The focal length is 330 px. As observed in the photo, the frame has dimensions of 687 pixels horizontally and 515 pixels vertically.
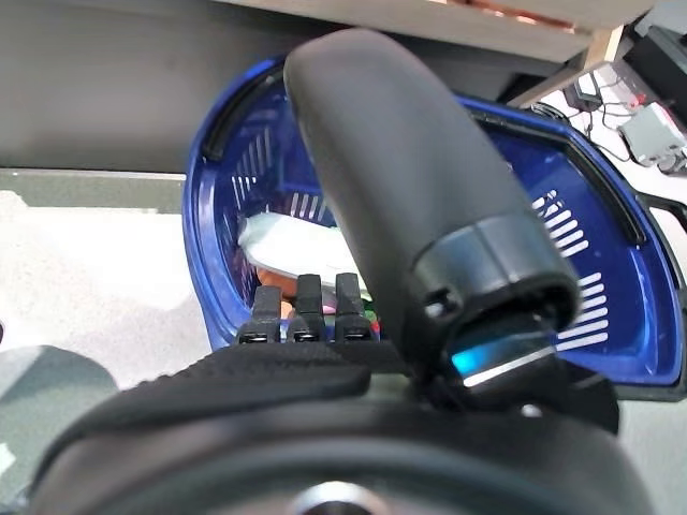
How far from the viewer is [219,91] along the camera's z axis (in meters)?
0.42

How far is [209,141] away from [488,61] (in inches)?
13.92

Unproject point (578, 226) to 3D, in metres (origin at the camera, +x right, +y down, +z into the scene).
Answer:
(0.289, -0.029, 0.396)

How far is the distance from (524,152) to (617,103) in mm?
1174

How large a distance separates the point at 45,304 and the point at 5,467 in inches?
7.91

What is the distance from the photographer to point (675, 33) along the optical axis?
121.7 cm

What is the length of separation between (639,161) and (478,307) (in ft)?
4.68

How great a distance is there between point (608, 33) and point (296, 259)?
1.415 feet

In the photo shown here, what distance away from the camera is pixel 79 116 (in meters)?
0.44

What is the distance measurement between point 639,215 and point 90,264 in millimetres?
717

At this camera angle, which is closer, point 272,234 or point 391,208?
point 391,208

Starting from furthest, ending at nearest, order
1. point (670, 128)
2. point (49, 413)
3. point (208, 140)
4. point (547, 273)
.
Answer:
1. point (670, 128)
2. point (49, 413)
3. point (208, 140)
4. point (547, 273)

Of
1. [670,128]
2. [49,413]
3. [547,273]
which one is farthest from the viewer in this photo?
[670,128]

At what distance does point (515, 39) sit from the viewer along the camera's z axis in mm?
362

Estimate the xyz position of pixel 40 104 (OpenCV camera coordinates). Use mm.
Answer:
(-387, -188, 414)

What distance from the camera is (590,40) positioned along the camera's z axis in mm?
368

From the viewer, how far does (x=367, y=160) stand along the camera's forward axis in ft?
0.20

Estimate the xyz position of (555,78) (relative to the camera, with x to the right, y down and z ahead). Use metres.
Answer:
(0.290, -0.232, 0.438)

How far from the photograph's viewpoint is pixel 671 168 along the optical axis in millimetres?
1054

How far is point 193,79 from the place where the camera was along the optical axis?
403mm

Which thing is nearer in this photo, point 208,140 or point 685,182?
point 208,140

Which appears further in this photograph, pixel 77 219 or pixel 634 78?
pixel 634 78

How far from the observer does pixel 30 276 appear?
0.47m
